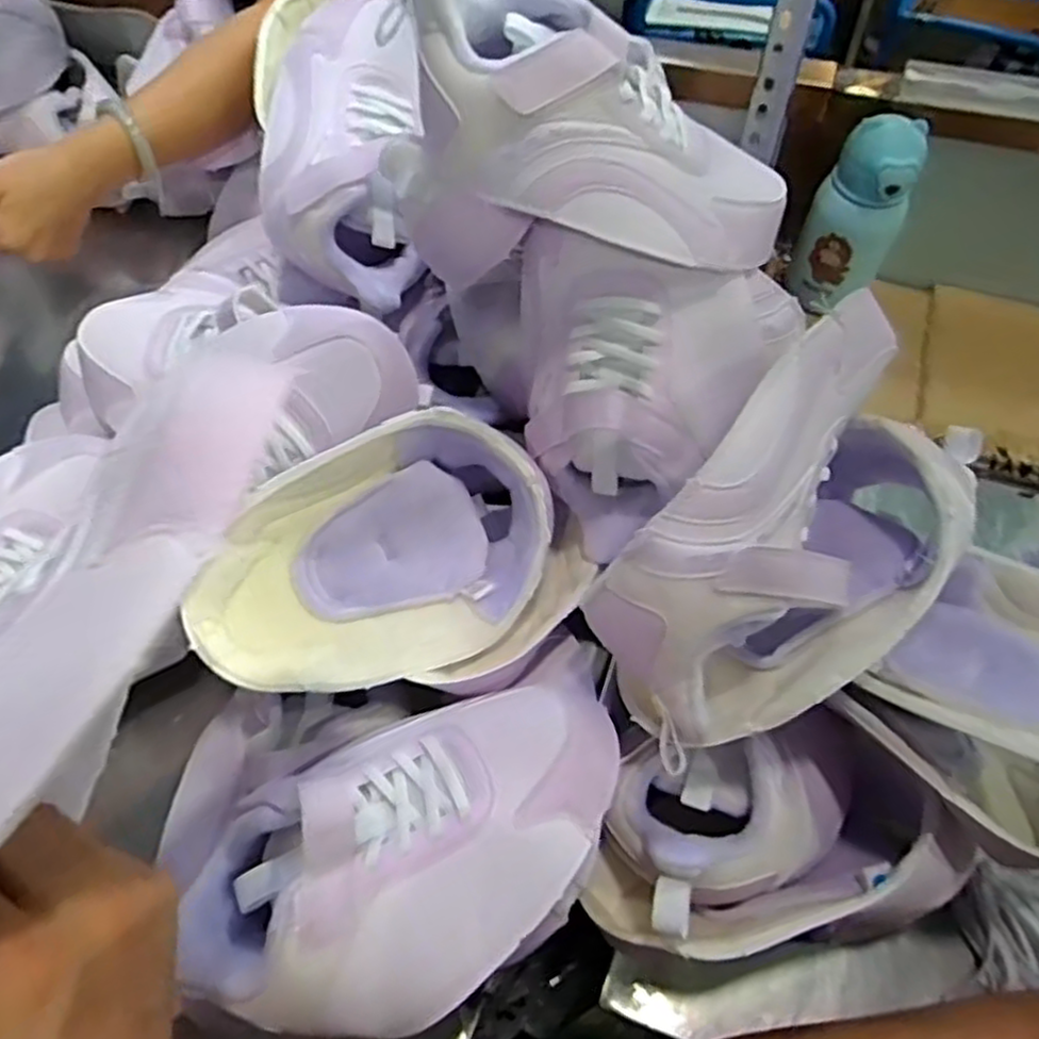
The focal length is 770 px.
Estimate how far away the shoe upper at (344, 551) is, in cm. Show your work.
Edges: (192, 650), (546, 480)
Physical size ≈ 24.1 cm
Size in the image = √((546 - 192)² + (650 - 480)²) = 393 px
Depth = focal length × physical size / size in the image = 770 × 24.1 / 393 = 47.2 cm
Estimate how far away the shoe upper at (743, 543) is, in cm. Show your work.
Edges: (942, 451), (666, 770)
Physical size ≈ 21.8 cm
Size in the image = √((942 - 666)² + (770 - 451)²) = 422 px
Depth = focal length × physical size / size in the image = 770 × 21.8 / 422 = 39.8 cm
